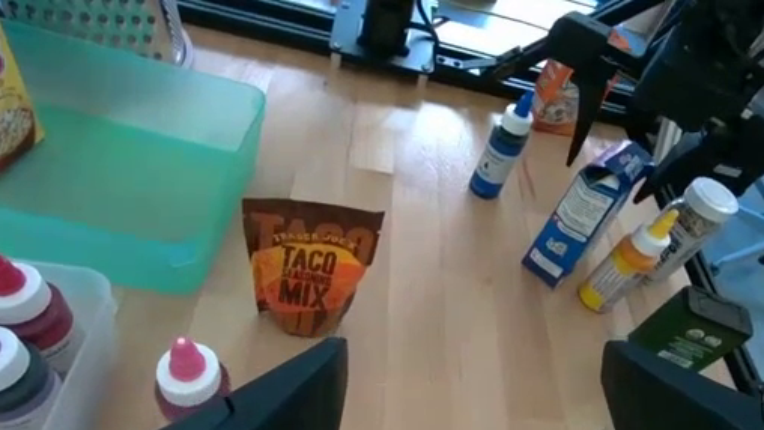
### Verify: width of the taco mix packet at [312, 271] > 10 cm?
nope

### Which is further into the scene, the taco mix packet at [312, 271] or the red-capped bottle at [184, 375]? Tell me briefly.
The more distant is the taco mix packet.

### How far is the green tray at [140, 166] from me, looking through this camera? Tell me briefly.
Estimated at 41.3 cm.

